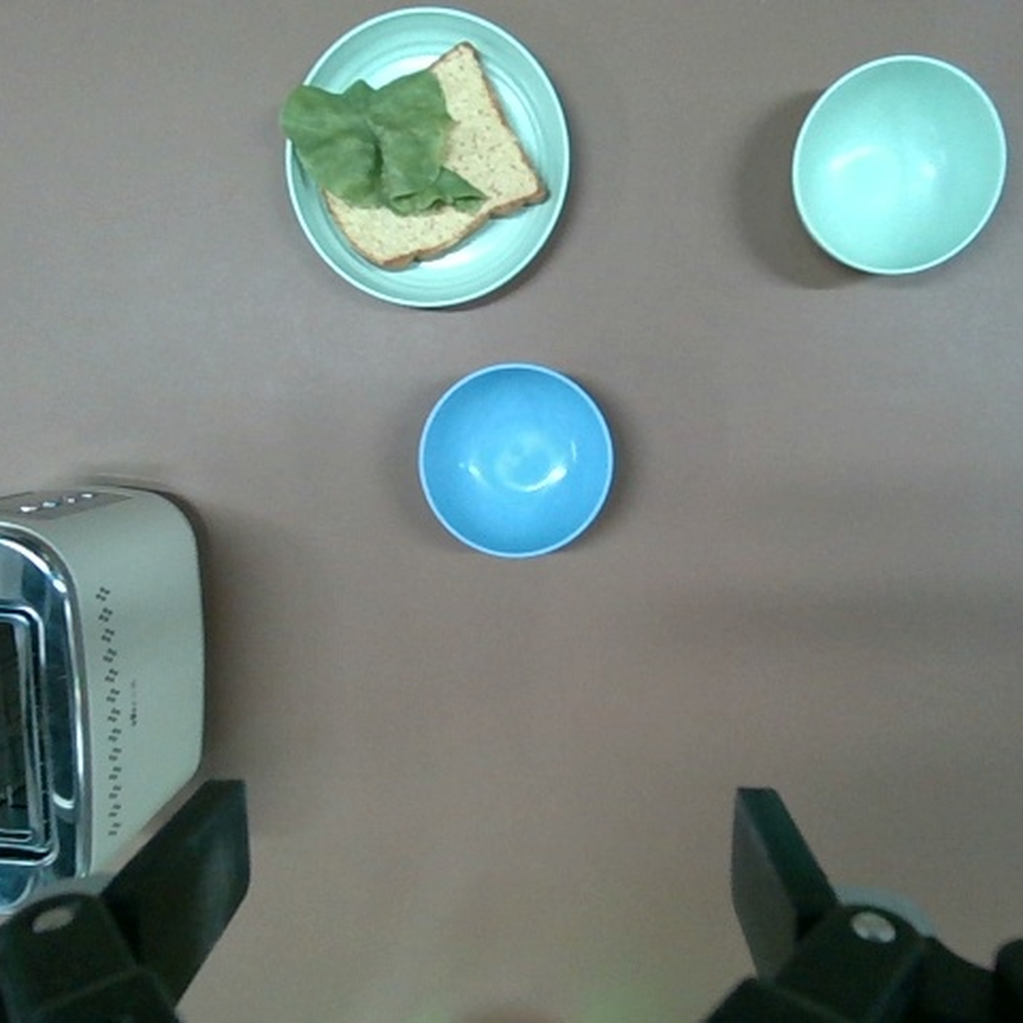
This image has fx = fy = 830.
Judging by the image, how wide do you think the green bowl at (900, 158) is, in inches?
5.2
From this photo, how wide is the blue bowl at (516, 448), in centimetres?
13.7
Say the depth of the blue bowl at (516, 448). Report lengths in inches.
24.2
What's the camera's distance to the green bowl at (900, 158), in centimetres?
56.6
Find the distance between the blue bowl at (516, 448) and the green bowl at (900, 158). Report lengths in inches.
13.2
